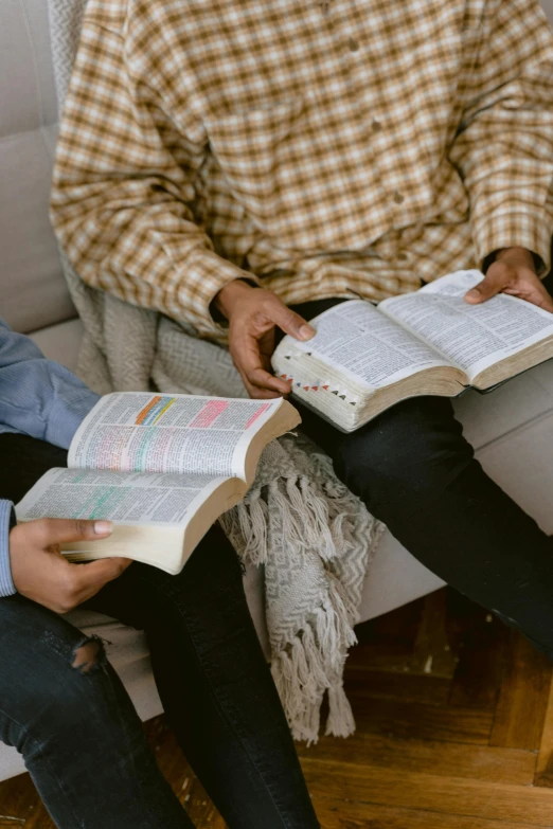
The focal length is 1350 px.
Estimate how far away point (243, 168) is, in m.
1.58
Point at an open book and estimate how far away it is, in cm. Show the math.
Pixel: (158, 472)
Opposite edges: (18, 519), (296, 411)
Apparent span = sqrt((296 - 18)**2 + (519 - 411)**2) = 298 px
Physical span ~ 28.0 cm
Distance from the camera = focal length * physical span / apparent span = 1350 * 28.0 / 298 = 126.8 cm
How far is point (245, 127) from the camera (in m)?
1.57
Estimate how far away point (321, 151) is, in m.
1.61
